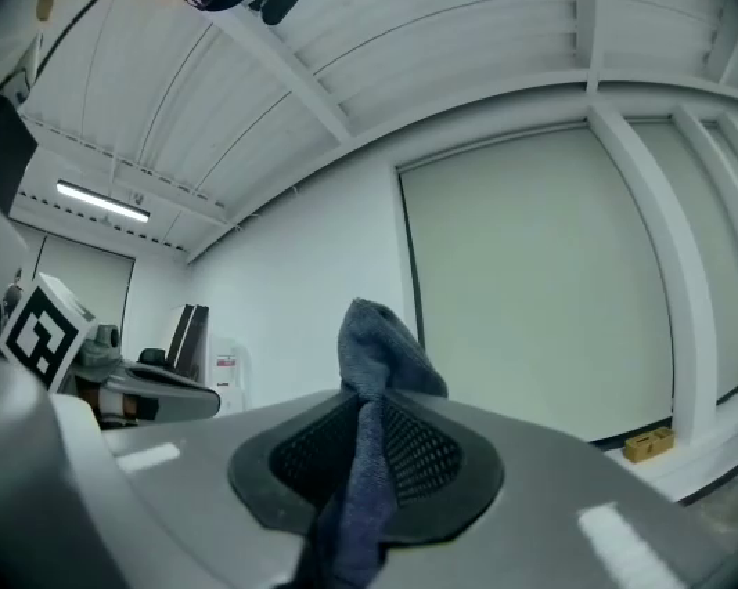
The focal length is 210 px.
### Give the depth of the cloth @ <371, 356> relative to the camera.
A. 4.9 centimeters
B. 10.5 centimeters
B

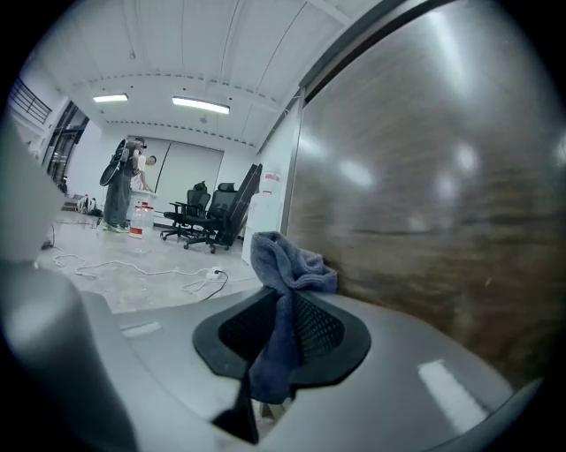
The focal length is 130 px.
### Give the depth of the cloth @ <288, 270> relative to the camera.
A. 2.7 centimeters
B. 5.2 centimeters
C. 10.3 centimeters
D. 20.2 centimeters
C

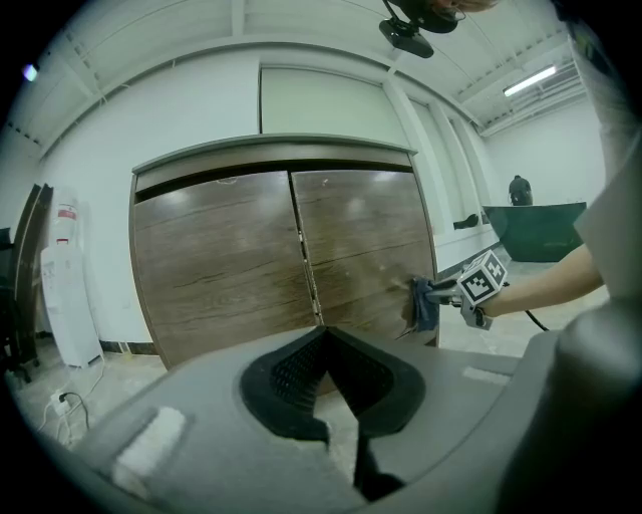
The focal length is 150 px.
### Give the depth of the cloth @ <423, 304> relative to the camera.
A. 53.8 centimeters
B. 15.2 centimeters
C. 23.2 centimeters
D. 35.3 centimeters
D

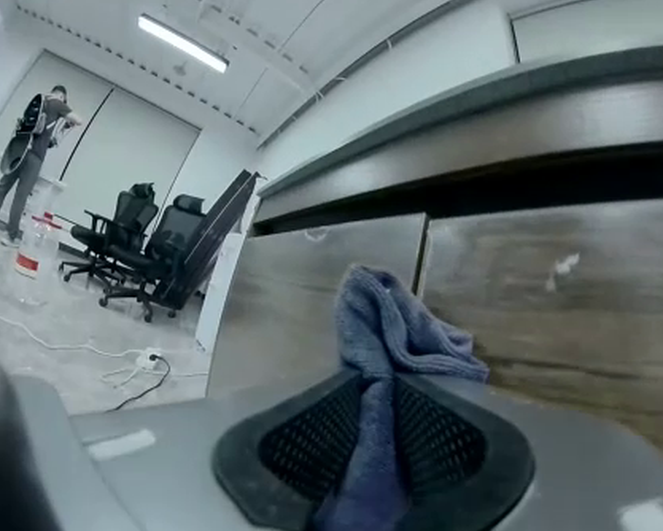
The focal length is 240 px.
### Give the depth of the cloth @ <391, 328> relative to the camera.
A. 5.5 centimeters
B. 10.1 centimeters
B

